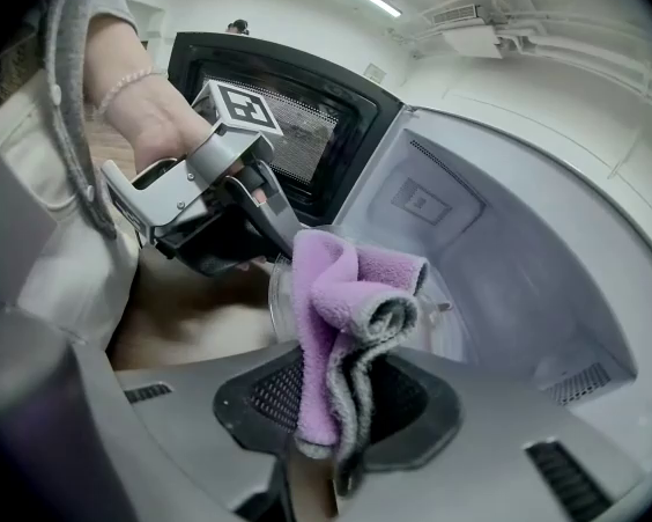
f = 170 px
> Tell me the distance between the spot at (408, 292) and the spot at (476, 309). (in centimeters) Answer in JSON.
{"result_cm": 31.6}
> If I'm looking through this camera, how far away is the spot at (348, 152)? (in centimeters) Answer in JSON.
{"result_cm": 21.6}
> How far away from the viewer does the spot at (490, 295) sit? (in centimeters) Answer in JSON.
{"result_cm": 24.4}
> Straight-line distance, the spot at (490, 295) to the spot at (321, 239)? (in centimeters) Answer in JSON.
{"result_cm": 34.3}
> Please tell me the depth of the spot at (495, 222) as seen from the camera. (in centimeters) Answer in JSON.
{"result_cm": 24.4}
